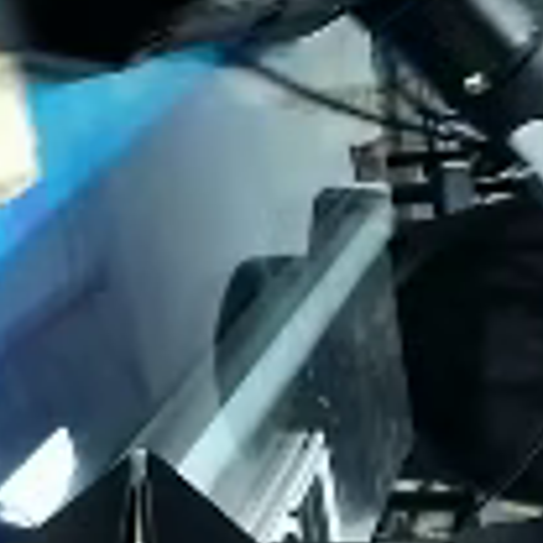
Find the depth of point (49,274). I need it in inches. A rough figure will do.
roughly 26 inches

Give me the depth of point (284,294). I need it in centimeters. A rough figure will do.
roughly 100 centimeters

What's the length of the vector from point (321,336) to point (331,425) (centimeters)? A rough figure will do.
roughly 8 centimeters

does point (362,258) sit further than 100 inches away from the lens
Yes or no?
no

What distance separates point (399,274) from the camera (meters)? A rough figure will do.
roughly 1.88 meters

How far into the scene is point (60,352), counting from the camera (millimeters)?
roughly 664 millimeters

